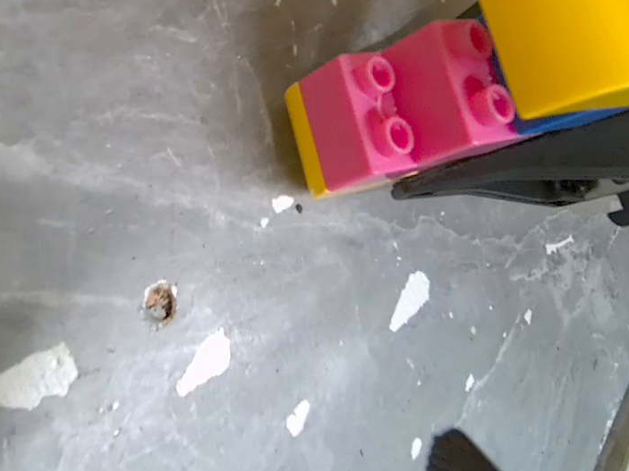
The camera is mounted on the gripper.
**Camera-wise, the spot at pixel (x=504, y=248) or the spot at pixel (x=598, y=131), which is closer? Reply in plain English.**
The nearer one is the spot at pixel (x=598, y=131).

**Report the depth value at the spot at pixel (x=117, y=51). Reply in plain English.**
Somewhere near 15.0 cm.

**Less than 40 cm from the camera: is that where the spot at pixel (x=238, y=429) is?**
yes

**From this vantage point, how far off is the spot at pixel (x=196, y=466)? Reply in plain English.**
16.6 cm, roughly.

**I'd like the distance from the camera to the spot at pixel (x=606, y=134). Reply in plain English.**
Roughly 18.0 cm.

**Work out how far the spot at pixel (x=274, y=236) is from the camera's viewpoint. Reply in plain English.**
Somewhere near 18.8 cm.

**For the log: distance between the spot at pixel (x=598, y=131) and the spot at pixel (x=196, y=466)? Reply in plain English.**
Estimated: 13.8 cm.

